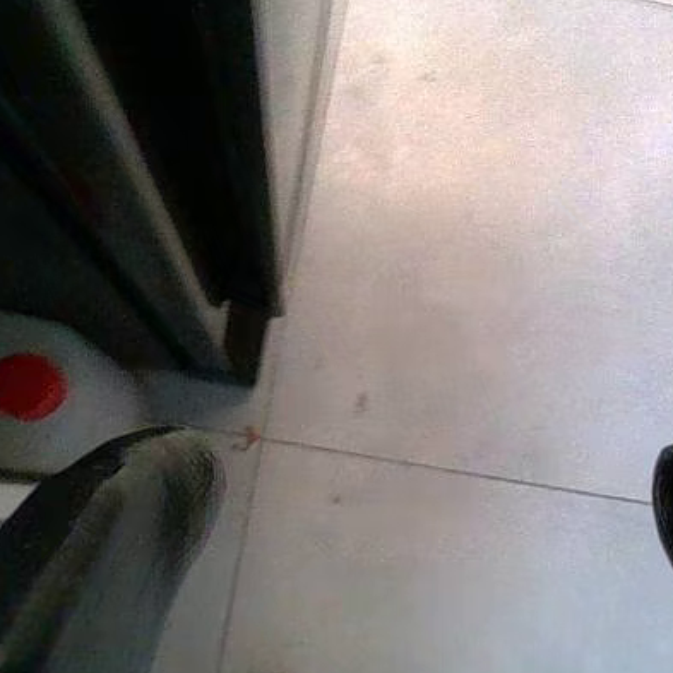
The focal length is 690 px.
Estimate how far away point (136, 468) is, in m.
0.081
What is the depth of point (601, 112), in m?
0.781
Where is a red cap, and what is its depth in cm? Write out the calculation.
Position in the image: (24, 384)
Edges: (26, 353), (26, 420)
Size in pixels = 420 - 353 = 67 px
Physical size ~ 4.3 cm
Depth = focal length * physical size / size in pixels = 690 * 4.3 / 67 = 44.3 cm
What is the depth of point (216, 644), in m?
0.647
